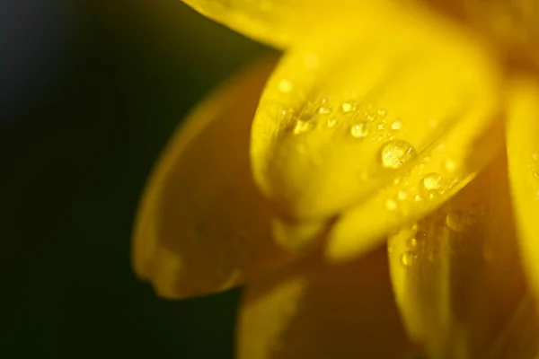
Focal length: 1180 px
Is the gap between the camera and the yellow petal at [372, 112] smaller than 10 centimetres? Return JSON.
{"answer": true}
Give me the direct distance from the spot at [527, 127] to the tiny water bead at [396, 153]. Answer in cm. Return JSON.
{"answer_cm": 0.6}
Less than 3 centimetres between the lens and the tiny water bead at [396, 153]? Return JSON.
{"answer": false}
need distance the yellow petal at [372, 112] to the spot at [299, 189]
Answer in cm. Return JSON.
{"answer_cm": 0.5}
